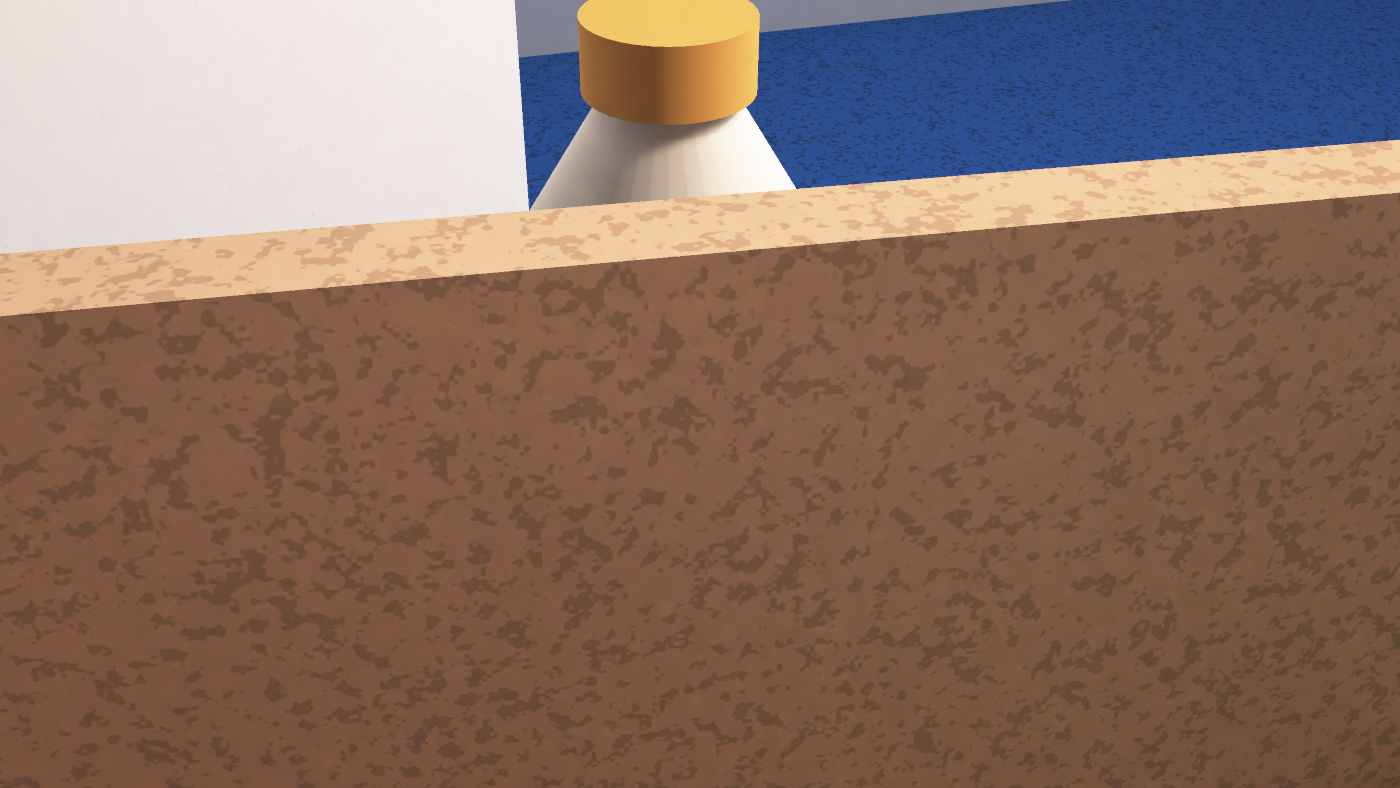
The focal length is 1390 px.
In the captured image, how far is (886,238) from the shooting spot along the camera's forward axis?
0.13 metres

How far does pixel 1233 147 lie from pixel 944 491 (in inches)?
95.09

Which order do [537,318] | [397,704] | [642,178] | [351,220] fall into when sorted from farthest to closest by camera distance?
[351,220] → [642,178] → [397,704] → [537,318]

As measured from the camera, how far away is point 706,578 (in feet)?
0.51

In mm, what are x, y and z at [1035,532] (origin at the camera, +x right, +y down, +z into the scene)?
(39, 16, 161)

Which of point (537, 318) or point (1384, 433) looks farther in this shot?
point (1384, 433)

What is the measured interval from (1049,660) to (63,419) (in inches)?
4.59

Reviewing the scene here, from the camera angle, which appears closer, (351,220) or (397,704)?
(397,704)

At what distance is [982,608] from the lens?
16.6 cm

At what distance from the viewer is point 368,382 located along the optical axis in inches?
5.20

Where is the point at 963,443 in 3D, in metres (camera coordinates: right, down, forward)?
(0.029, 0.005, 0.151)

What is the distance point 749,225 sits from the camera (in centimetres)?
13.6

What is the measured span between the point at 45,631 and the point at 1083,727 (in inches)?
4.96

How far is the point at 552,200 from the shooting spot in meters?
0.24

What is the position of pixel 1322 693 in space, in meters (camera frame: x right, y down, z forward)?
(0.085, 0.041, 0.189)

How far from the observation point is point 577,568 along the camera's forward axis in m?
0.15

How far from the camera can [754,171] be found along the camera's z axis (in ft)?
0.77

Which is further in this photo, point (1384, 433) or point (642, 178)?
point (642, 178)

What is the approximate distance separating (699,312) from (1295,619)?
96 mm

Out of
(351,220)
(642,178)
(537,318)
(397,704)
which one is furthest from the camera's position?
(351,220)

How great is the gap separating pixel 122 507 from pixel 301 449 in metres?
0.02

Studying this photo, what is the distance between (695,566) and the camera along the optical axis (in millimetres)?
153

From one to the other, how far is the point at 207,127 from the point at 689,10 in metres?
0.25
